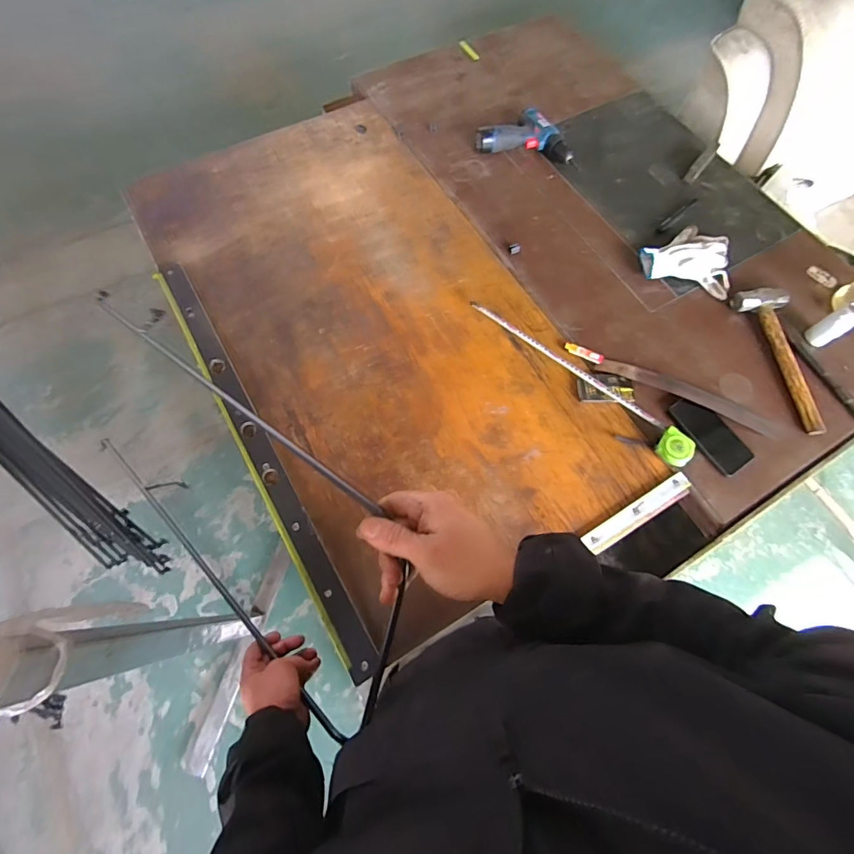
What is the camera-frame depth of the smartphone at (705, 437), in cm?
81.4
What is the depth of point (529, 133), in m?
1.035
